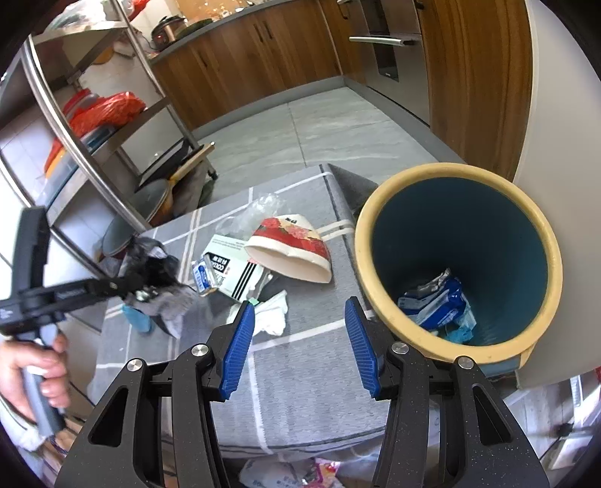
Of the crushed paper cup and the round bin, the lower depth value goes to the crushed paper cup.
A grasp on the crushed paper cup requires a jaw opening of about 8.7 centimetres.
Seen from the camera, the white tissue lies at a depth of 23.7 centimetres.
